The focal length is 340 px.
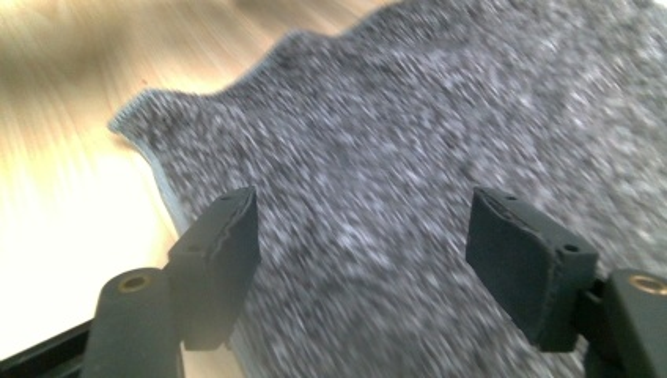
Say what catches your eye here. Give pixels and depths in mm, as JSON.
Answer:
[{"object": "weave", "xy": [362, 260], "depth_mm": 124}]

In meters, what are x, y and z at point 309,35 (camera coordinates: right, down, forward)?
(-0.013, -0.081, 0.182)

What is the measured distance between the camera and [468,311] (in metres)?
0.113

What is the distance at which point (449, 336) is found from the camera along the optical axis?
11.0cm

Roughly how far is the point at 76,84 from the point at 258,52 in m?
0.100

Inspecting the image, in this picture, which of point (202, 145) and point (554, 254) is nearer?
point (554, 254)

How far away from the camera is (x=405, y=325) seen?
112 mm

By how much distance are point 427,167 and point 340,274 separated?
0.057 m

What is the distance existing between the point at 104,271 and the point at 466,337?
13.2 centimetres

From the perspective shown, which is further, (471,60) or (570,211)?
(471,60)

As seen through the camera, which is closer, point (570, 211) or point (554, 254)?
point (554, 254)

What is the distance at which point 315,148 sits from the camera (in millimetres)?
151

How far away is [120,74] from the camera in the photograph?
185mm

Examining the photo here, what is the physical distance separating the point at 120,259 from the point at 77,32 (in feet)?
0.535

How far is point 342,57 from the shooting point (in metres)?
0.177

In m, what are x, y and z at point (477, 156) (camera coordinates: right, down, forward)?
(0.060, -0.013, 0.143)

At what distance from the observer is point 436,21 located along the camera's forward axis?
0.628ft

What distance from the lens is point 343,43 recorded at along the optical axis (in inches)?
7.22
